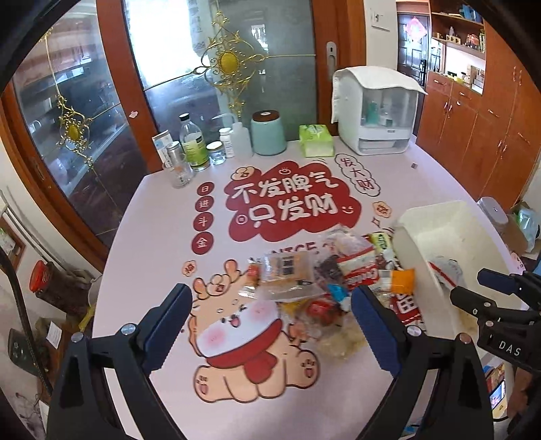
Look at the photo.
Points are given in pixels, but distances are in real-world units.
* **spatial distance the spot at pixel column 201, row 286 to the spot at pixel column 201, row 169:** 16.7 inches.
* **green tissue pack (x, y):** column 316, row 140
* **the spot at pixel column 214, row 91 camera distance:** 22.1 inches.
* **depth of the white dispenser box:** 20.2 inches.
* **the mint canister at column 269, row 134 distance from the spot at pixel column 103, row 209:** 57.5 inches.
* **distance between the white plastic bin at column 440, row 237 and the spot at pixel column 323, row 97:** 23.4 inches.
